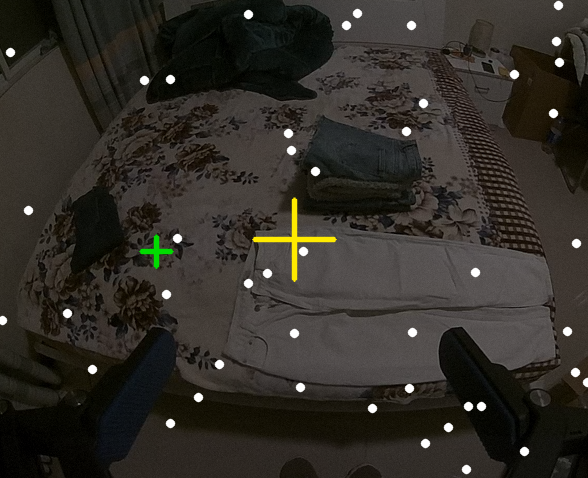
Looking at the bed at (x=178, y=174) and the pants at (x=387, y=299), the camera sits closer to the pants.
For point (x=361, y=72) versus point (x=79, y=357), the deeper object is point (x=361, y=72).
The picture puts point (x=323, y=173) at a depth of 81 cm.
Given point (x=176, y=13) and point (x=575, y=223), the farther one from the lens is point (x=176, y=13).
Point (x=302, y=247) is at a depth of 86 cm.
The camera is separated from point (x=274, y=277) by 82 cm.
